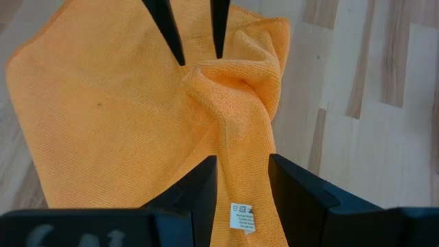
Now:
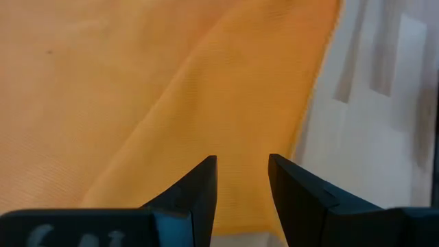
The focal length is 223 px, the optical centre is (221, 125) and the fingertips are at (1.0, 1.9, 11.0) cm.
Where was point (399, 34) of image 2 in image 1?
[408, 46]
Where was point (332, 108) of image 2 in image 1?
[344, 124]
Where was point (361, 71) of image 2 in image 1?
[370, 85]
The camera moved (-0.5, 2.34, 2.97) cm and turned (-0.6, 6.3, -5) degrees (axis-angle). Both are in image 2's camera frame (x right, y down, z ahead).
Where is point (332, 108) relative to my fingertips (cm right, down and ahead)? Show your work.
In image 1: (344, 124)
Lens distortion: small
With the camera's turn undone = (344, 124) rotated by (0.6, -6.3, 5) degrees = (313, 131)
Parallax in y = 131 - 108 = 23 px
Pixels from centre = 131 - 125 = 6 px
Depth = (focal length · move down - pixels from centre · move ahead) / parallax = (223 · 2.34 - 6 · 2.97) / 23 = (521.82 - 17.82) / 23 = 504 / 23 = 21.9 cm
Right of the camera = (x - centre x) · depth / focal length = (332 - 221) · 21.9 / 223 = 10.9 cm
Down from the camera = (y - centre y) · depth / focal length = (108 - 125) · 21.9 / 223 = -1.7 cm
From the fingertips = (right, down, depth) - fingertips = (10.9, -1.7, 21.9) - (1.0, 1.9, 11.0) = (9.9, -3.6, 10.9) cm
Would the fingertips close on that exact spot? no
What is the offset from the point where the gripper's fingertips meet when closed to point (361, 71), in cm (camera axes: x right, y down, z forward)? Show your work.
In image 1: (370, 85)
Lens distortion: small
With the camera's turn undone = (370, 85) rotated by (0.6, -6.3, 5) degrees = (340, 97)
Parallax in y = 97 - 71 = 26 px
Pixels from centre = 97 - 125 = -28 px
Depth = (focal length · move down - pixels from centre · move ahead) / parallax = (223 · 2.34 - (-28) · 2.97) / 26 = (521.82 - (-83.16)) / 26 = 604.98 / 26 = 23.3 cm
Right of the camera ≈ 14.8 cm
Down from the camera ≈ -5.8 cm
From the fingertips = (right, down, depth) - fingertips = (14.8, -5.8, 23.3) - (1.0, 1.9, 11.0) = (13.8, -7.7, 12.3) cm
Would the fingertips close on that exact spot? no
